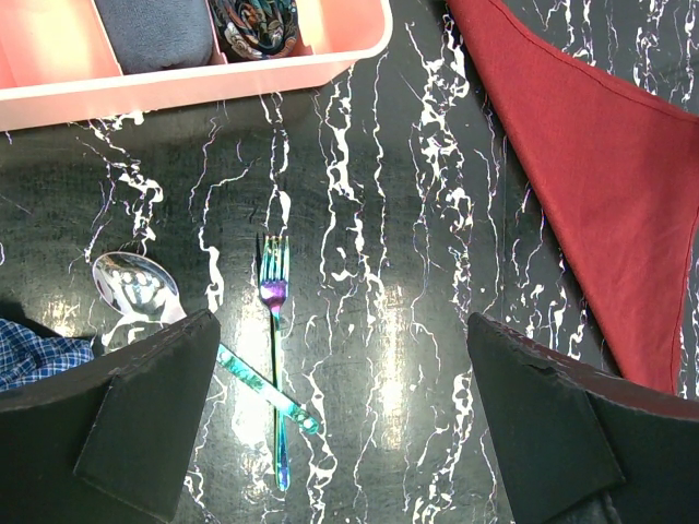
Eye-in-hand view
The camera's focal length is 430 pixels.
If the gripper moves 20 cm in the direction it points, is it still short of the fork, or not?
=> no
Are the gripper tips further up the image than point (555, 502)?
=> yes
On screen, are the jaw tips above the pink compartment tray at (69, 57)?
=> no
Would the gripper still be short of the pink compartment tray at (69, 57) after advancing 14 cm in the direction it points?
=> yes
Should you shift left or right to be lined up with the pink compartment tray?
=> left
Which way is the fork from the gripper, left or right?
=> left
